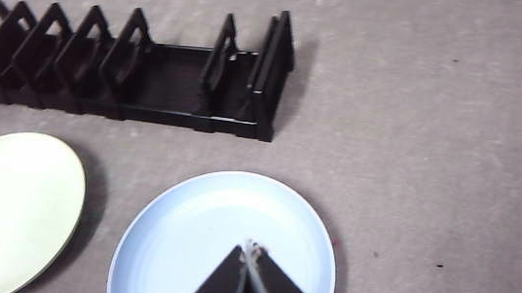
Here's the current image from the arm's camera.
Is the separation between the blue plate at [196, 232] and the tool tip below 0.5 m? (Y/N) Y
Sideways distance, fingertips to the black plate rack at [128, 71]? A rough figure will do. 15 cm left, more or less.
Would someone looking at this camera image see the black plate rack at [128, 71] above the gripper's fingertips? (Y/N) Y.
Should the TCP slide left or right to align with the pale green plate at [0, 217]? I'd say left.
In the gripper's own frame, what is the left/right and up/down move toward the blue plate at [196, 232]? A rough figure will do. Move the gripper 5 cm left and 14 cm down.
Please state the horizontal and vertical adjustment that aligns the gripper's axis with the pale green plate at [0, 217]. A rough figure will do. Move 27 cm left and 15 cm down.
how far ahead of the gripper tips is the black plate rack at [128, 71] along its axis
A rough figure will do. The black plate rack at [128, 71]: 42 cm.
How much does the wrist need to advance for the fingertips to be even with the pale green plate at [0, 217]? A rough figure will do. That'd be 31 cm.
